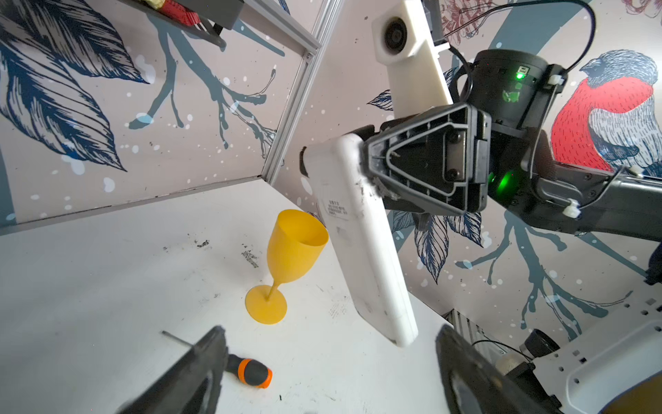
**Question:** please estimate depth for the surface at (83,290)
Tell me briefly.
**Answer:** Approximately 30.3 cm.

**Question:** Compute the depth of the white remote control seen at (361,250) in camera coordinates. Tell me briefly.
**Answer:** I'd estimate 13.7 cm.

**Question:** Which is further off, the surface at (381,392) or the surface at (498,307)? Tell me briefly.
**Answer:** The surface at (498,307), I'd say.

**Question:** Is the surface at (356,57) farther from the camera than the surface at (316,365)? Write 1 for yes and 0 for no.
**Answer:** 1

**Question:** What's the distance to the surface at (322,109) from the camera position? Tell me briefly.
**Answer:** Depth: 72.1 cm.

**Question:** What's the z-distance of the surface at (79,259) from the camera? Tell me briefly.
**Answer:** Estimated at 33.0 cm.

